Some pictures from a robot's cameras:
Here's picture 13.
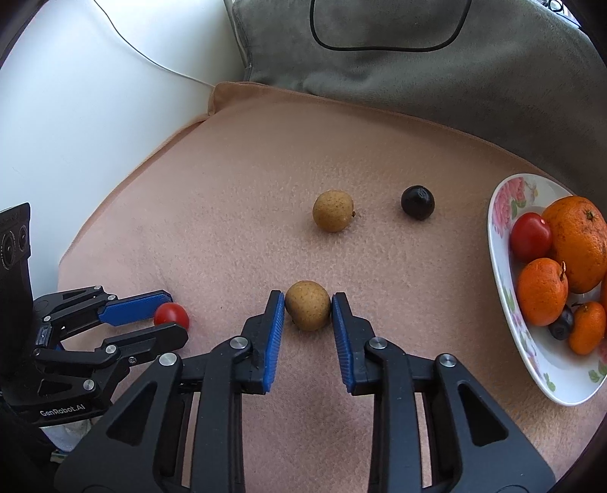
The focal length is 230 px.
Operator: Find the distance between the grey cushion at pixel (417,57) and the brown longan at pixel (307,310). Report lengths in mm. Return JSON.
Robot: {"value_mm": 239}
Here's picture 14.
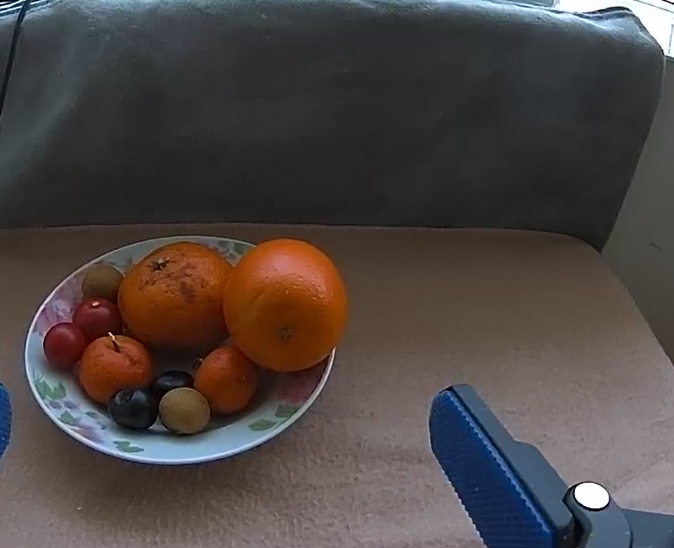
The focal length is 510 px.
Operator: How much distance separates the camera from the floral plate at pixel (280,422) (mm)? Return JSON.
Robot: {"value_mm": 238}
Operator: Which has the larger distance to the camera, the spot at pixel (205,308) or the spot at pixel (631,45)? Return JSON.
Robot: {"value": "spot at pixel (631,45)"}
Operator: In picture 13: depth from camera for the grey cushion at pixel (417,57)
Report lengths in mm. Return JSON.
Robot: {"value_mm": 153}
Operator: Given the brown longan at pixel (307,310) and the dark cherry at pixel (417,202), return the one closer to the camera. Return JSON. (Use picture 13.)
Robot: {"value": "brown longan"}
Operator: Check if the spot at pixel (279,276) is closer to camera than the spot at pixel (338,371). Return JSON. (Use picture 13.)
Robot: {"value": false}
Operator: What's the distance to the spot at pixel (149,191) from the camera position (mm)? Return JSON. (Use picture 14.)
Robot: {"value_mm": 352}
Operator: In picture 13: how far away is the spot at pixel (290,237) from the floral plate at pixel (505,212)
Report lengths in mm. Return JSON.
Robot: {"value_mm": 156}
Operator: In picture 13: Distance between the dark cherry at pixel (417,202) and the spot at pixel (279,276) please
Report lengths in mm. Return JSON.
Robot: {"value_mm": 103}
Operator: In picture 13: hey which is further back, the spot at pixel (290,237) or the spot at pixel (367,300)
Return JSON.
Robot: {"value": "spot at pixel (290,237)"}
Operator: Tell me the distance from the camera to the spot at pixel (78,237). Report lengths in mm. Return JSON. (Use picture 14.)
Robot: {"value_mm": 365}
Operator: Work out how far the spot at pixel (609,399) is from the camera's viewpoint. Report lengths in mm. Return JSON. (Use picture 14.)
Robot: {"value_mm": 291}
